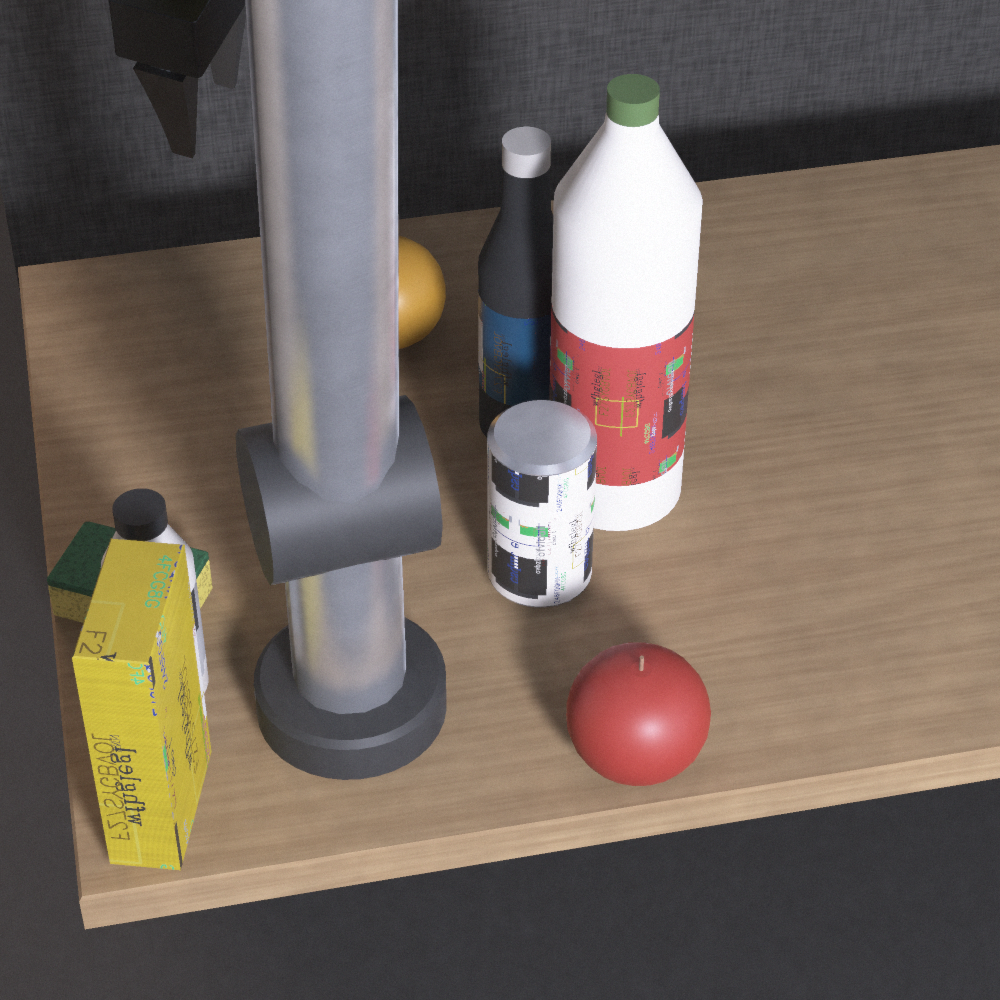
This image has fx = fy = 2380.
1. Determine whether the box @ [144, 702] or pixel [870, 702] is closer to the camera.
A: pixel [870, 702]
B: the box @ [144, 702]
B
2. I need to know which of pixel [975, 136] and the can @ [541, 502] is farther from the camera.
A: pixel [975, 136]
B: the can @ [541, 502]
A
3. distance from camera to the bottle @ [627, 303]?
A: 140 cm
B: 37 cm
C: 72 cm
A
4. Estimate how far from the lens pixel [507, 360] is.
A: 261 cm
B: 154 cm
B
